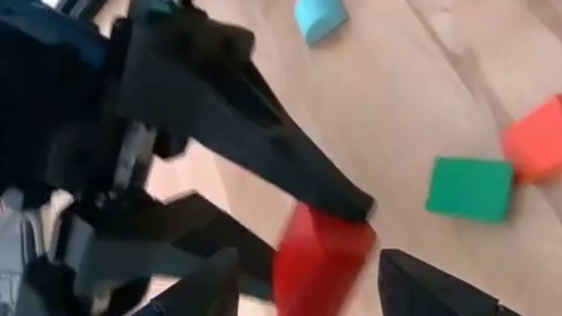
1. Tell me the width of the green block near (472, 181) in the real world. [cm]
About 3.7 cm.
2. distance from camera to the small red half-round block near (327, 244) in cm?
Depth: 11.1 cm.
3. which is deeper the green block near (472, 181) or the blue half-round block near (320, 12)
The more distant is the blue half-round block.
